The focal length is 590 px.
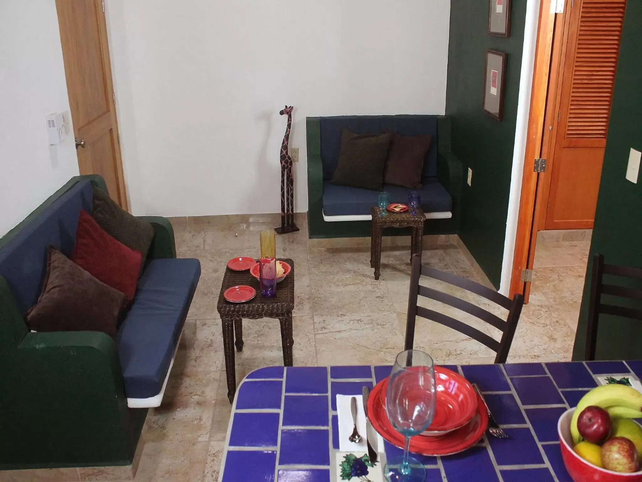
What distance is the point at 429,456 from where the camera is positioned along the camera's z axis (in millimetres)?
1318

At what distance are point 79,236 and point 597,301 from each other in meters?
2.17

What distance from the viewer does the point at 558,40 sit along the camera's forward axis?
310 centimetres

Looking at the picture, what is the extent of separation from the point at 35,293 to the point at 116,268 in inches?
17.5

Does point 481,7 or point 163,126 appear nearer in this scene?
point 481,7

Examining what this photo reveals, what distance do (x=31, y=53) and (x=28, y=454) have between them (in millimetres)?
1802

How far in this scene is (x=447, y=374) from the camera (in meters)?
1.51

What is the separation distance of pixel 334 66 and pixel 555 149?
1.80 m

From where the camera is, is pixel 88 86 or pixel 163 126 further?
pixel 163 126

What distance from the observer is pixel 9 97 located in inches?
101

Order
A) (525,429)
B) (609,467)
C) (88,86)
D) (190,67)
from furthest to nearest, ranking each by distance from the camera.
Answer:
1. (190,67)
2. (88,86)
3. (525,429)
4. (609,467)

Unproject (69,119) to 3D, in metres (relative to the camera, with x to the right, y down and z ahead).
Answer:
(-1.40, -0.68, 3.30)

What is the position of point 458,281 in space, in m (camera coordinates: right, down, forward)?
(0.45, 0.13, 1.93)

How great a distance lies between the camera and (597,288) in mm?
2043

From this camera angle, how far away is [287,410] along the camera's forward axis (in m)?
1.45

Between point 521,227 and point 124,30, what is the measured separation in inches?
127

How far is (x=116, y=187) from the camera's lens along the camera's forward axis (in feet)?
14.4

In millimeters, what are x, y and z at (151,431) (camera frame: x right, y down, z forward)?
(-739, 833, 2582)

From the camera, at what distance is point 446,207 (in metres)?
4.28

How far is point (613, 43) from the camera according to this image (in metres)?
4.08

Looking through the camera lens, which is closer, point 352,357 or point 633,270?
point 633,270

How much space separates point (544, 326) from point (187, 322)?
208cm

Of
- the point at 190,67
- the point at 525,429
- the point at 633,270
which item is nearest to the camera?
the point at 525,429
